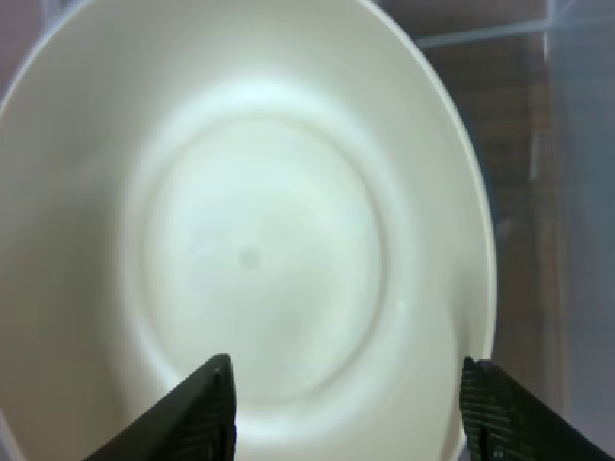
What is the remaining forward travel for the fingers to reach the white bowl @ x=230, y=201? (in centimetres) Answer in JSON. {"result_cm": 11.2}
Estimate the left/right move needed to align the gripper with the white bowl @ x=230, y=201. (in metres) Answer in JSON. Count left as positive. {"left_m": 0.056}
